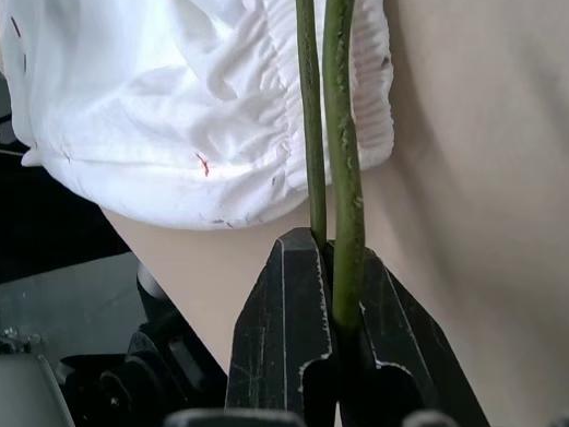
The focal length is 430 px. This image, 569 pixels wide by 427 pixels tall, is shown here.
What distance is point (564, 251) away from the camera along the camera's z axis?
9.1 cm

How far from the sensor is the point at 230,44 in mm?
132

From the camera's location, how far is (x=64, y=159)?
0.817 ft

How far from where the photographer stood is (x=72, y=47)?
234 mm

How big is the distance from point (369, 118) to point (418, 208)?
26mm

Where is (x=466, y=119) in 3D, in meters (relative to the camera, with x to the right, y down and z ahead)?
(0.043, -0.022, 0.102)

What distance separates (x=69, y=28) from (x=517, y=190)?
0.238 meters

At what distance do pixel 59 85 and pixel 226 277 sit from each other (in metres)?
0.164

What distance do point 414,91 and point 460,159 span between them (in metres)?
0.021

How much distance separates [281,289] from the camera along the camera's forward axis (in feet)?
0.223

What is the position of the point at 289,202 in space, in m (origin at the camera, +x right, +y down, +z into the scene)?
(0.002, -0.003, 0.129)

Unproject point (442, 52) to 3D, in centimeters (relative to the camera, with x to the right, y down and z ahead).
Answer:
(3.8, -3.8, 10.3)

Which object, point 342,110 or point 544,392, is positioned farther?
point 544,392

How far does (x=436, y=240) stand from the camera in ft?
0.360

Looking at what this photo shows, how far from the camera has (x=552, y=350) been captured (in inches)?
3.75

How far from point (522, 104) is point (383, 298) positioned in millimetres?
58

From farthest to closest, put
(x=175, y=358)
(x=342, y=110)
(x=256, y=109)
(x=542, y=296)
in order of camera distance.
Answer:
(x=175, y=358) → (x=256, y=109) → (x=542, y=296) → (x=342, y=110)

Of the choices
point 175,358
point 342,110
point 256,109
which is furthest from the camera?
point 175,358

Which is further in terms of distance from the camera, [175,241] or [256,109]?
[175,241]

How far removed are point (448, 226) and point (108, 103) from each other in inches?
6.58

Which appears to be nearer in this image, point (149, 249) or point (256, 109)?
point (256, 109)

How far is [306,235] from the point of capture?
8.8 cm

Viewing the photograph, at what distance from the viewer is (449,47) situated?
0.334ft
